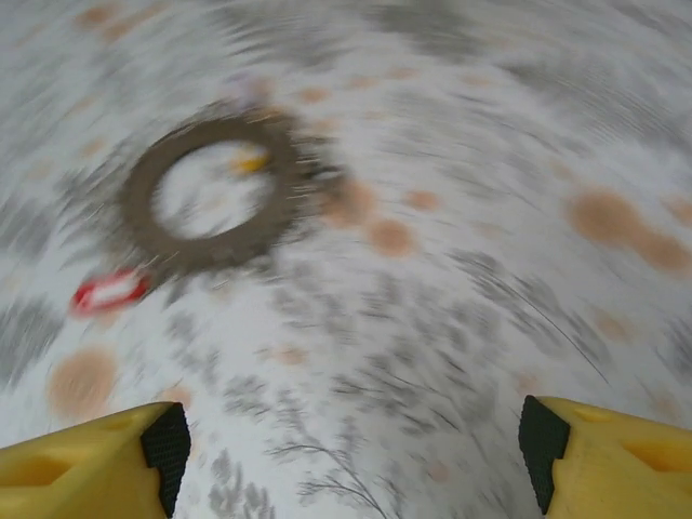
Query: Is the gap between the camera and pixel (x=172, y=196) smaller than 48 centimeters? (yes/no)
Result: Yes
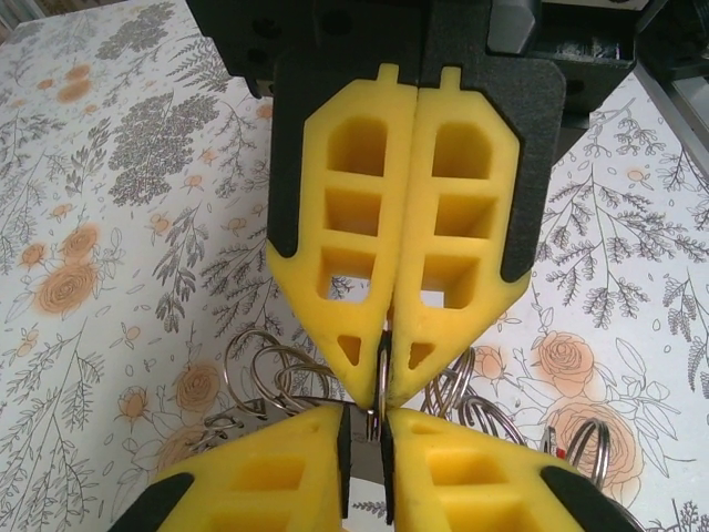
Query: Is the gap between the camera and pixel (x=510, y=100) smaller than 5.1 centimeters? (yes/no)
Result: No
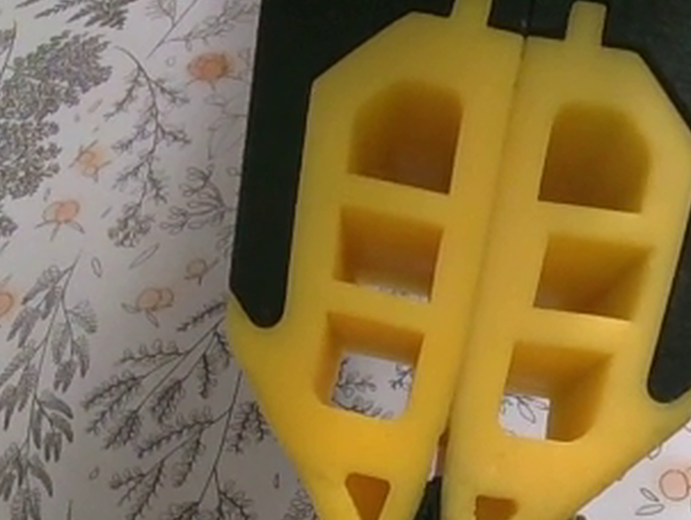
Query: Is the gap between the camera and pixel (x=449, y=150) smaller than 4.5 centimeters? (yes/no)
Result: No
